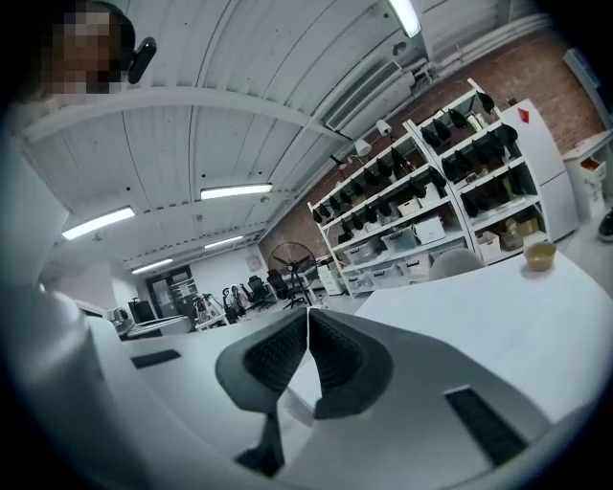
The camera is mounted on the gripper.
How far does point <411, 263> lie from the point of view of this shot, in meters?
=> Around 1.926 m
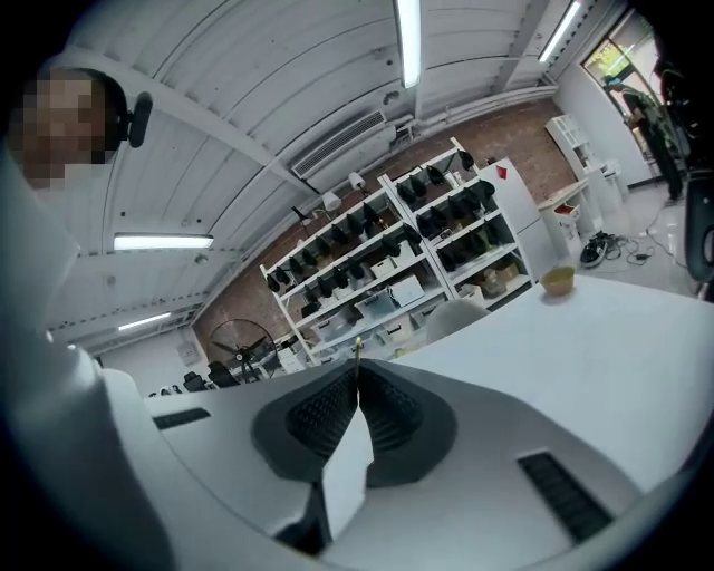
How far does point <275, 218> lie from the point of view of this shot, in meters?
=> Around 3.284 m
